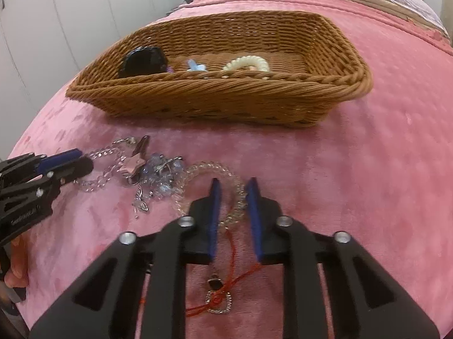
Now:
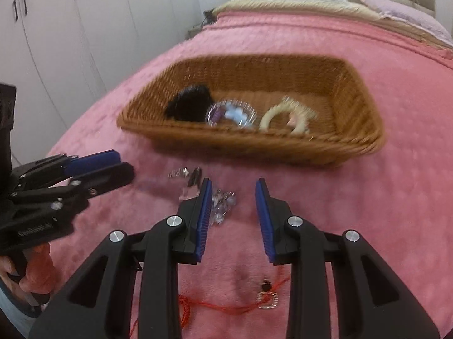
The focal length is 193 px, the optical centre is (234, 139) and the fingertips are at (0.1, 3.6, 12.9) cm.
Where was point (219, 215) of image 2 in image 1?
[167, 187]
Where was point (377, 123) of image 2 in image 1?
[359, 64]
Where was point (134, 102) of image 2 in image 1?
[86, 72]
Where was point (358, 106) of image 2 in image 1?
[337, 52]
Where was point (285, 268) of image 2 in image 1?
[242, 259]
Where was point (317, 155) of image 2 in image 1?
[283, 106]
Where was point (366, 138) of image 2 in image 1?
[346, 78]
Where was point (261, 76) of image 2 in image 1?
[225, 36]
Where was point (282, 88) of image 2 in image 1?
[248, 48]
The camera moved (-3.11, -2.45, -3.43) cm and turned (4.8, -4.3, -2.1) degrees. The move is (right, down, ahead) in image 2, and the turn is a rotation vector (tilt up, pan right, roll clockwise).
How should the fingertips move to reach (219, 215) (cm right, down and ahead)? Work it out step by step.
Match in image 1: (167, 187)
Lens distortion: too large to triangulate
Depth: about 16.3 cm
Right of the camera: about -1.3 cm
Down from the camera: about 6.8 cm
Offset = (right, down, depth) - fingertips = (-1.3, 6.8, 16.3) - (0.1, 3.6, 12.9) = (-1.4, 3.2, 3.4) cm
Between the fingers? no
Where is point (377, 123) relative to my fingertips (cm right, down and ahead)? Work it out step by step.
Match in image 1: (359, 64)
Lens distortion: too large to triangulate
Depth: about 13.4 cm
Right of the camera: about 12.4 cm
Down from the camera: about -1.4 cm
Offset = (right, down, depth) - fingertips = (12.4, -1.4, 13.4) - (0.1, 3.6, 12.9) = (12.3, -5.0, 0.5) cm
Between the fingers? no
